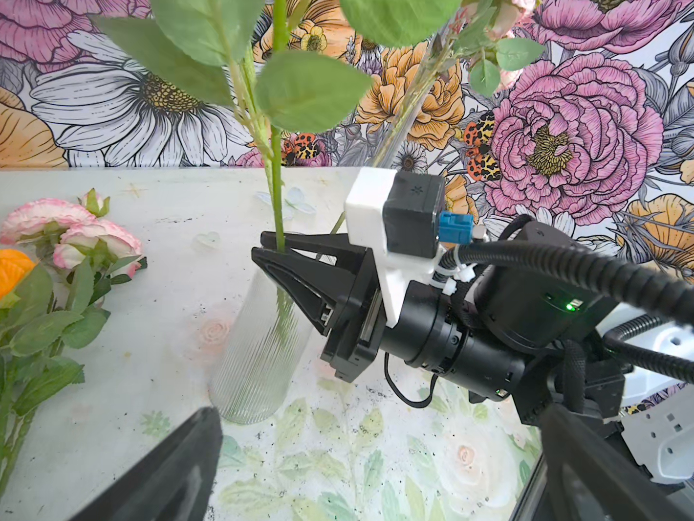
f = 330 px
The point at (365, 139) and the vase near (255, 363) sit about 704 millimetres from each other.
The estimated distance from the point at (286, 410) to the point at (101, 398) is 179 millimetres.
Looking through the camera, the vase near (255, 363) is about 347 millimetres away.
The camera sees the point at (365, 139) at a depth of 900 millimetres.
Between the point at (101, 398) and the point at (286, 410), the one that lies farther from the camera is the point at (286, 410).
Looking through the camera, the point at (78, 487) is about 310 millimetres away.
